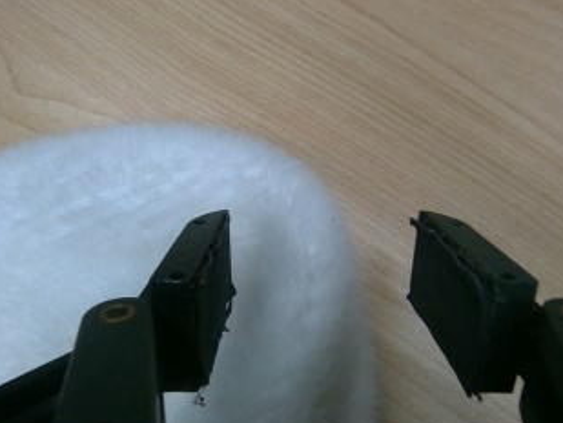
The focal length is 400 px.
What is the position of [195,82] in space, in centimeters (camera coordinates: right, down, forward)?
(-3.3, -4.9, 15.3)

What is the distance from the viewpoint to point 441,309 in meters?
0.084

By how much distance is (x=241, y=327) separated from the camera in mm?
128

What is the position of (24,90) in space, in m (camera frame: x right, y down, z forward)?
(-0.099, -0.047, 0.155)

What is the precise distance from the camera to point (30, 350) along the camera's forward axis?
5.07 inches

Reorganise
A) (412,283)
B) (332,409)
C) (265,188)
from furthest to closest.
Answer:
(265,188)
(332,409)
(412,283)

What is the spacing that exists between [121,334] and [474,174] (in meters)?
0.126

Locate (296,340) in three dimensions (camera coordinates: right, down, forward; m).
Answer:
(0.005, 0.042, 0.128)

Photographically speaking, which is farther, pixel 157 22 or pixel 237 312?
pixel 157 22

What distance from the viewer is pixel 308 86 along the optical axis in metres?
0.151

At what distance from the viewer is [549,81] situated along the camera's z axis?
0.148m

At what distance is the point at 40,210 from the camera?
13.9 cm

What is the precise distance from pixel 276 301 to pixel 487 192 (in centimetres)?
8.3

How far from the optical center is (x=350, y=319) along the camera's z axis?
12.8 centimetres

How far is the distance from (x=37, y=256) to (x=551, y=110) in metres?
0.191

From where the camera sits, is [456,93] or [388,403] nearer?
[388,403]

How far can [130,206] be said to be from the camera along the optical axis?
0.139 m

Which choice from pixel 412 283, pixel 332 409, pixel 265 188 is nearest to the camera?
pixel 412 283

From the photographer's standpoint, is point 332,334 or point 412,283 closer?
point 412,283

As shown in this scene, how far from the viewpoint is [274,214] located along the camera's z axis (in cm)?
13.8

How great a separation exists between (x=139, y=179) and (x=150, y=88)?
0.124 feet

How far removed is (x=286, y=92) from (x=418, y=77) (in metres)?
0.050

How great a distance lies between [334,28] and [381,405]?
0.452ft
